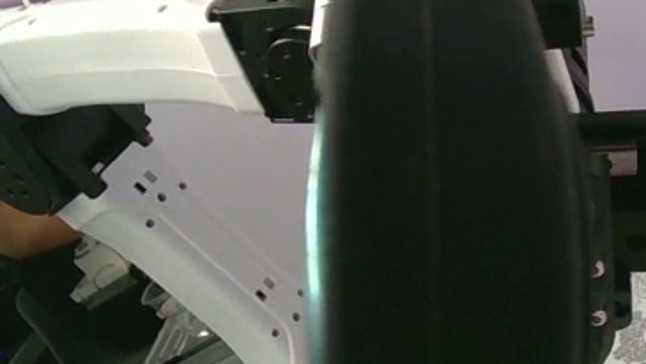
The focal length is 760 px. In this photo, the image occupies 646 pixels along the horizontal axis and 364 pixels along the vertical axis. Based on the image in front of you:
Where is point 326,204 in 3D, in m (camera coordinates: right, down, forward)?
(0.001, 0.002, 0.058)

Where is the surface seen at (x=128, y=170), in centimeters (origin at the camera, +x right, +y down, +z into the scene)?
(-11.6, -0.8, 48.7)

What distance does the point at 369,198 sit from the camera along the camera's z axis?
57mm

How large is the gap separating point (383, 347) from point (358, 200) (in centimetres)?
1.1

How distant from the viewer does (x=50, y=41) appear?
0.395 metres

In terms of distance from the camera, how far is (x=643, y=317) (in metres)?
0.570

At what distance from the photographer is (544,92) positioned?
5.9cm

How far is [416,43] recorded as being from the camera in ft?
0.198

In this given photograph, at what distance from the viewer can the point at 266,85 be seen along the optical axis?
0.320 m

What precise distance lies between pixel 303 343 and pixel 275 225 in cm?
38.6

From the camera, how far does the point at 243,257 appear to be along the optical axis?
52.0 centimetres

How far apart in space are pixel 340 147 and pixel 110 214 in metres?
0.442

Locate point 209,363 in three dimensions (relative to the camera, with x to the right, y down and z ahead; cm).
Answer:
(-14.1, 23.3, 103.6)

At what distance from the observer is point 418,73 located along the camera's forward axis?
5.9 cm

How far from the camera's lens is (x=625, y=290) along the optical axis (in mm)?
214
